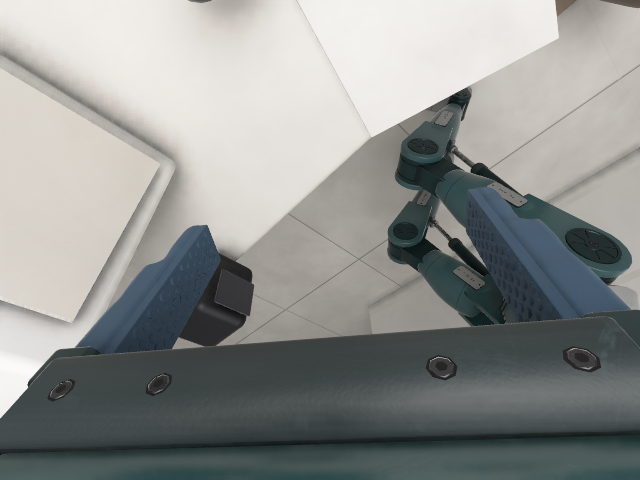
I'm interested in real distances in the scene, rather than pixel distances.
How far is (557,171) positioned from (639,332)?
166.4cm

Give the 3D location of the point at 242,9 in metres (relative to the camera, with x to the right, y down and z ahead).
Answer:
(-0.077, -0.230, 0.347)

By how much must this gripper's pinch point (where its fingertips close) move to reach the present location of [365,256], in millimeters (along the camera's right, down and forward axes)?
(226, 89, 1615)

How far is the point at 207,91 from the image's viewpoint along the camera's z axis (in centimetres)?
40.3

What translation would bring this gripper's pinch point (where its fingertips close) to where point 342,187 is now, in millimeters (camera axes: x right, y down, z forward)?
(89, -215, 1308)

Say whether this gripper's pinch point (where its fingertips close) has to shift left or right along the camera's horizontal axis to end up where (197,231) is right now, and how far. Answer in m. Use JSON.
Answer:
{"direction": "left", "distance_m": 0.059}

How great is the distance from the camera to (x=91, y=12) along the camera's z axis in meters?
0.346

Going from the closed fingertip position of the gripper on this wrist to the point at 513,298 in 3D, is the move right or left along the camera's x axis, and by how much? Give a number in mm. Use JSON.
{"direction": "right", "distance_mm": 51}

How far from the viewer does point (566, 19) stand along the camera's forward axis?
41.02 inches

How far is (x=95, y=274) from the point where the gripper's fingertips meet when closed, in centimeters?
24.9

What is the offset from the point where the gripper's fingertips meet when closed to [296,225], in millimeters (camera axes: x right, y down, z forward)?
(-115, -62, 1455)

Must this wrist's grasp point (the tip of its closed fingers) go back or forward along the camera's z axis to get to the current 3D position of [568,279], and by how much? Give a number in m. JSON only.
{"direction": "back", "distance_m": 0.068}

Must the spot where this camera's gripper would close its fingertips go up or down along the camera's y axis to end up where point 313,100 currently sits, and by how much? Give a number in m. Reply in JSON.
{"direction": "up", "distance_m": 0.161}

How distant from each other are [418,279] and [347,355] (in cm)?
190.6

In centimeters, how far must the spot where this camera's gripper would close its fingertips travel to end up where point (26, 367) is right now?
24.9

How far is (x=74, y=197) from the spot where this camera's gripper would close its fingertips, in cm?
29.2

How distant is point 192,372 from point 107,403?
1.5cm

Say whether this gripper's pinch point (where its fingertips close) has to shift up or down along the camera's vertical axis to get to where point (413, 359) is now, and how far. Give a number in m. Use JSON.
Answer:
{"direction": "down", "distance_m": 0.026}

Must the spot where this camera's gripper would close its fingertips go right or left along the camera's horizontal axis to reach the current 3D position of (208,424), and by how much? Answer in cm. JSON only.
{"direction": "left", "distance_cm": 2.4}

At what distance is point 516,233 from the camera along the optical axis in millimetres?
105
